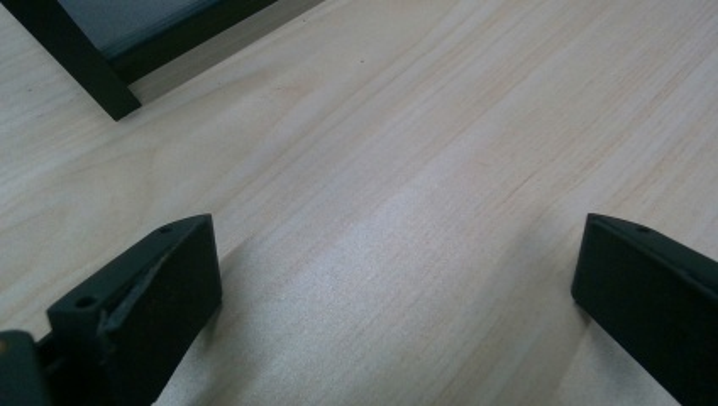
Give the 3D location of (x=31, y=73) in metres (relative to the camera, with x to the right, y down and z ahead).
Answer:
(-0.144, -0.057, 0.161)

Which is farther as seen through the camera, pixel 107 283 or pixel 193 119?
pixel 193 119

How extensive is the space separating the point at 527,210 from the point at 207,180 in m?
0.117

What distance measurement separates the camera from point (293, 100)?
0.153 metres

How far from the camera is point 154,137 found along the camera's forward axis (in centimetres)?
14.4

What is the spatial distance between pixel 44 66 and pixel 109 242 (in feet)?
0.327

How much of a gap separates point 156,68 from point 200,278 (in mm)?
123

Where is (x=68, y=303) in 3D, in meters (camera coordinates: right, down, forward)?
(-0.045, 0.016, 0.056)

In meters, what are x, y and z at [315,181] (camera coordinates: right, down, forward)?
(-0.016, -0.008, 0.135)

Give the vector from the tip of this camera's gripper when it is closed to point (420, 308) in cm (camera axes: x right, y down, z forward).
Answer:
(1.0, 2.6, 0.2)

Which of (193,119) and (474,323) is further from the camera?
(193,119)

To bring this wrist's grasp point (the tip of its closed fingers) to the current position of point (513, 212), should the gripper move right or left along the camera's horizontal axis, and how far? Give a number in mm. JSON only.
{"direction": "right", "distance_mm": 46}

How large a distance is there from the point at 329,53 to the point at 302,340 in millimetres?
123

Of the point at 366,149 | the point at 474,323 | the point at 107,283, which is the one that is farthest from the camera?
the point at 366,149

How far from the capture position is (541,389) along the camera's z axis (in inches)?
4.14

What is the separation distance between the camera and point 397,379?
0.106 meters

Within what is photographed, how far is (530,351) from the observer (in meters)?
0.110

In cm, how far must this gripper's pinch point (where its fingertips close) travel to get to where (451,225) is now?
2.7

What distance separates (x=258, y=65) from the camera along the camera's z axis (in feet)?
0.533

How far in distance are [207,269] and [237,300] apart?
0.030m

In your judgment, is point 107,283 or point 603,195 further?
point 603,195

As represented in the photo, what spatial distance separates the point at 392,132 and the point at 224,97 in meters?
0.072

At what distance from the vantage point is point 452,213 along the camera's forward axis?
130 millimetres

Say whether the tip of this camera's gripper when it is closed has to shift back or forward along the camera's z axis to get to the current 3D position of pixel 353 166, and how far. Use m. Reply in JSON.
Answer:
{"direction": "forward", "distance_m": 0.025}

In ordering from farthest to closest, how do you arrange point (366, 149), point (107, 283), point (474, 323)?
point (366, 149) > point (474, 323) > point (107, 283)

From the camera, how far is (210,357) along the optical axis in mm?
92

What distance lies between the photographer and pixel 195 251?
8.0 cm
